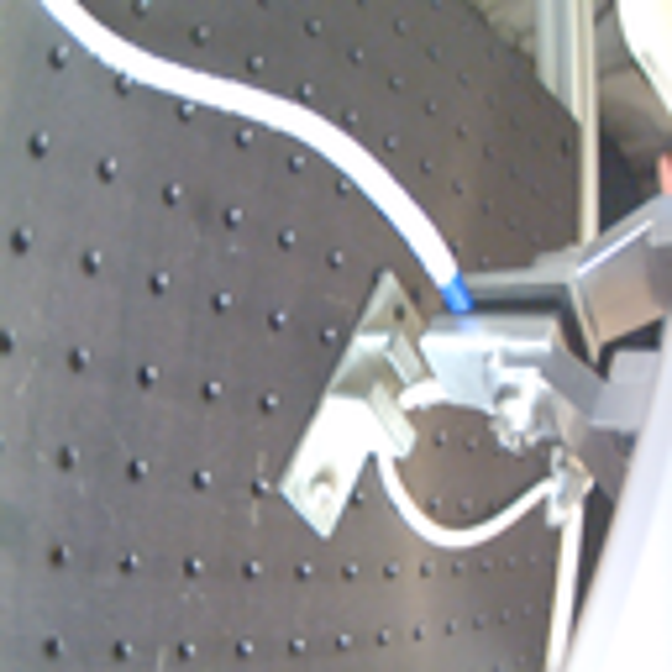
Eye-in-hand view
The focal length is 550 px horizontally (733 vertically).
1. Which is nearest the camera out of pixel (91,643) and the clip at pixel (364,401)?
pixel (91,643)
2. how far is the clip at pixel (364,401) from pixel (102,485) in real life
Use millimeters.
97 millimeters
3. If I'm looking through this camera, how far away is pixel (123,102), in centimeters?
17.8 centimeters
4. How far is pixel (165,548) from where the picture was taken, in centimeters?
18.4 centimeters
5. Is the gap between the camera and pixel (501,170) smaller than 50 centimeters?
yes
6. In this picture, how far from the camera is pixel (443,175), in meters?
0.275 meters
